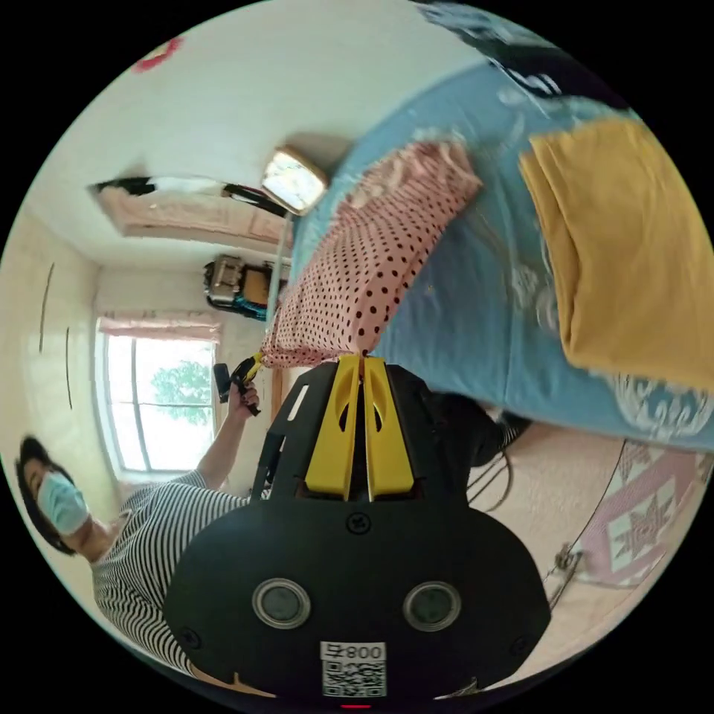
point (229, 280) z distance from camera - 236.0 centimetres
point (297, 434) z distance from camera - 7.4 centimetres
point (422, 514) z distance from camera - 4.7 centimetres
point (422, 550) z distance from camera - 3.9 centimetres
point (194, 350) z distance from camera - 297.1 centimetres
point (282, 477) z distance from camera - 6.0 centimetres
